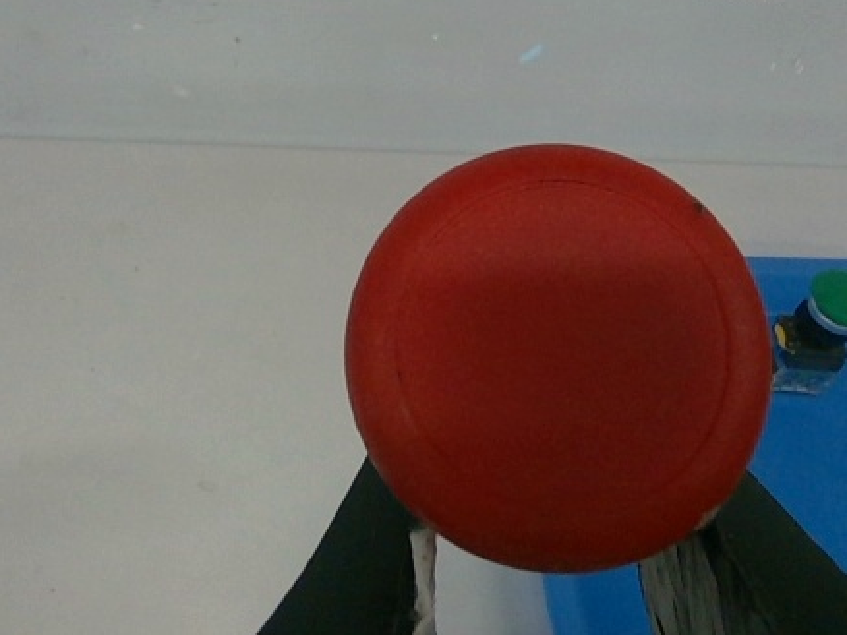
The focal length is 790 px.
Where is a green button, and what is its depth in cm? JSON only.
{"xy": [842, 295], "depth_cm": 42.7}
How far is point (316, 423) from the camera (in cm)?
41.0
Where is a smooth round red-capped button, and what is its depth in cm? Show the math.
Position in the image: (557, 347)
Edges: (558, 146), (558, 570)
Size in the image = 570 - 146 = 424 px
True size ≈ 3.6 cm
Distance from the camera = focal length · true size / size in the image = 790 · 3.6 / 424 = 6.7 cm
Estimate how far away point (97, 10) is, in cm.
51.6
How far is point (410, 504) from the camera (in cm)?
6.5
